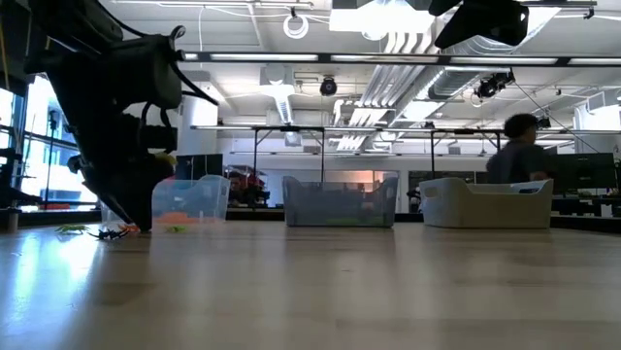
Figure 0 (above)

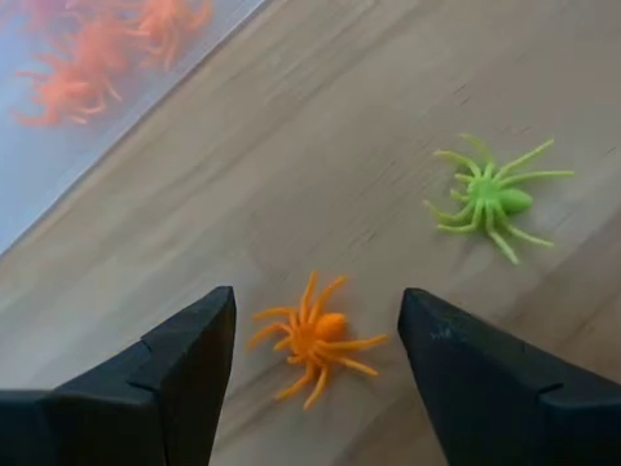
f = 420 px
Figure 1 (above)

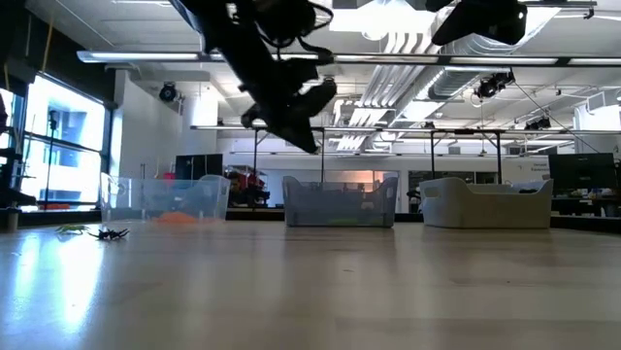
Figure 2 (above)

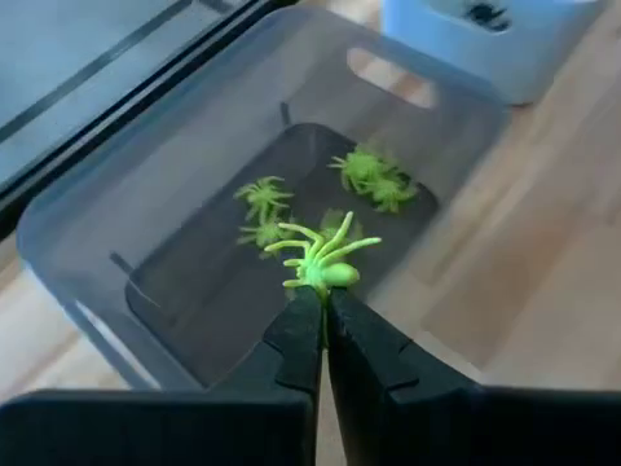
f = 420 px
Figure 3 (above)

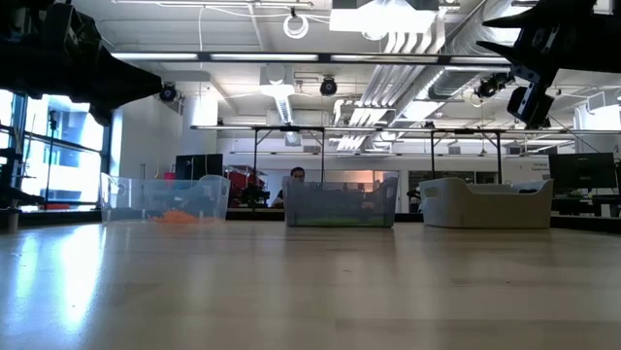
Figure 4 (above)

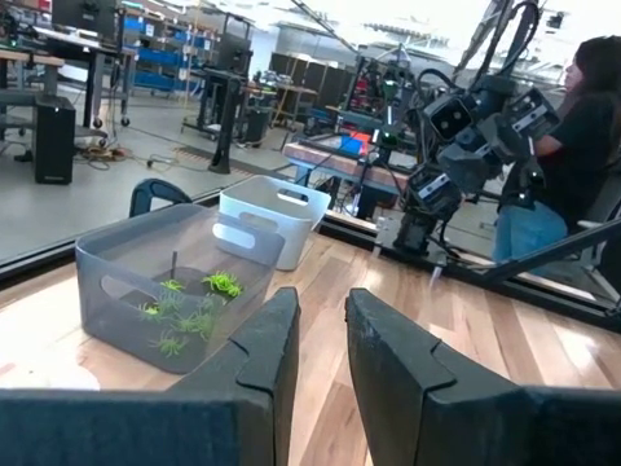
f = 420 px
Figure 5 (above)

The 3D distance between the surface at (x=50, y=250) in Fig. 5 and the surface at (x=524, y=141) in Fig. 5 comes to 56 centimetres.
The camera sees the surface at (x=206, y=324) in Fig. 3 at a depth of 23 centimetres.
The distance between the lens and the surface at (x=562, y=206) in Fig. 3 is 26 centimetres.
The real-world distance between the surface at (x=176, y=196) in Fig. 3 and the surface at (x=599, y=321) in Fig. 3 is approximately 25 centimetres.
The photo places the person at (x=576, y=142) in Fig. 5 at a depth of 161 centimetres.
